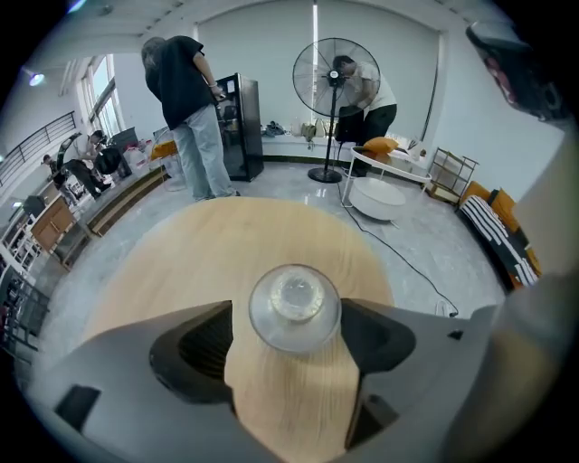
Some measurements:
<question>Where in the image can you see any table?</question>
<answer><271, 240></answer>
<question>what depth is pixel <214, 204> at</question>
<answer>approx. 12.0 in</answer>
